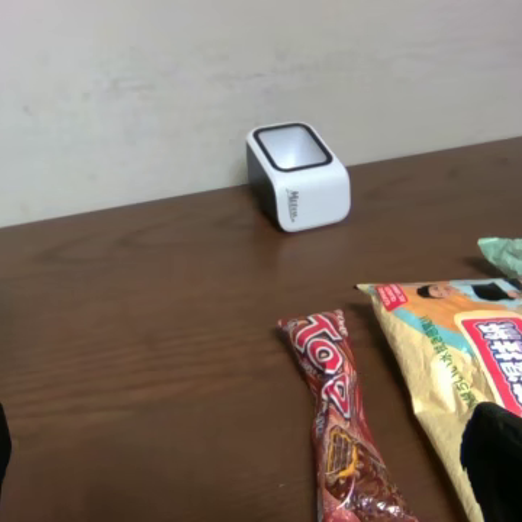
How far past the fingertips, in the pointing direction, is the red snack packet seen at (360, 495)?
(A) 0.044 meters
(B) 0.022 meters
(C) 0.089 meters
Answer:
(C) 0.089 meters
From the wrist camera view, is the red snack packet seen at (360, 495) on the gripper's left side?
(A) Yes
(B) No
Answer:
(B) No
